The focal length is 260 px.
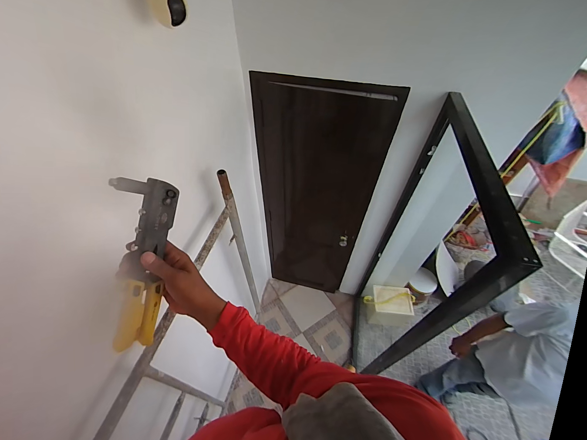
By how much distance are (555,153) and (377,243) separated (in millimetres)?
1436

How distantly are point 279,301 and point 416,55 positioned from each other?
2421mm

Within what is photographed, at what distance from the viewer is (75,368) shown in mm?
670

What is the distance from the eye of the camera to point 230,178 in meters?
1.746

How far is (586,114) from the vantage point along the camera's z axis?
1.561 m

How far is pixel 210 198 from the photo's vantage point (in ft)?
3.675

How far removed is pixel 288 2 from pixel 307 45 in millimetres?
175

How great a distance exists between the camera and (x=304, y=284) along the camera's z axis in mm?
2812

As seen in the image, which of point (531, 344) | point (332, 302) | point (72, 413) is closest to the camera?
point (72, 413)

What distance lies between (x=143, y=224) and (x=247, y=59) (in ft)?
3.750

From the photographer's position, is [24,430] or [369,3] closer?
[24,430]

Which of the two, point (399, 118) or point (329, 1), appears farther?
point (399, 118)

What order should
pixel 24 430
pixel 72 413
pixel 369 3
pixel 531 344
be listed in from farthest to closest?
pixel 531 344 > pixel 369 3 > pixel 72 413 > pixel 24 430

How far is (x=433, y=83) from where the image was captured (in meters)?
1.077

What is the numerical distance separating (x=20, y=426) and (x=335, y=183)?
1.801 m

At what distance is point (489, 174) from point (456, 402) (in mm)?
2278

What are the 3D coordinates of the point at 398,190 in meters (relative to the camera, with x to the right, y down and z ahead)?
(0.645, -0.183, 1.570)

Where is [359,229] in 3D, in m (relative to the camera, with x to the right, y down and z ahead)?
(0.510, 0.076, 1.979)

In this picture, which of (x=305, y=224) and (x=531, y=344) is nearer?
(x=531, y=344)

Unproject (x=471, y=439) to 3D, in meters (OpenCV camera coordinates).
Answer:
(1.381, 1.709, 1.988)

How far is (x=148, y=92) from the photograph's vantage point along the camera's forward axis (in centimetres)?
72.6

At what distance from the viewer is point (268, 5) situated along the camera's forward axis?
1074mm

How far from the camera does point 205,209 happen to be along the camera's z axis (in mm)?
1107
